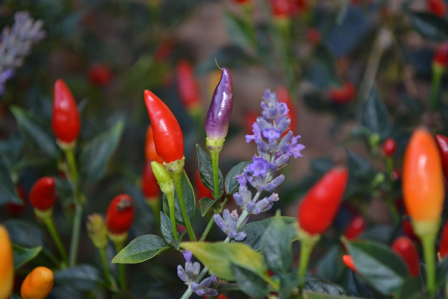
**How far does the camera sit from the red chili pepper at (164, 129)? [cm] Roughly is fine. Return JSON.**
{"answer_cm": 19}

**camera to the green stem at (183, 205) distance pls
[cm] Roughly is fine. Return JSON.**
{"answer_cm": 19}

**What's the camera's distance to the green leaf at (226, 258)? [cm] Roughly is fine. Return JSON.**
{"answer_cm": 17}

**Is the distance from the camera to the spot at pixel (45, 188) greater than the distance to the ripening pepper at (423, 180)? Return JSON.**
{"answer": true}

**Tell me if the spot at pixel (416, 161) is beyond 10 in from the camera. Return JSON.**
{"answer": false}

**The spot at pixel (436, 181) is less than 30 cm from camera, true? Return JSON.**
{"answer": true}

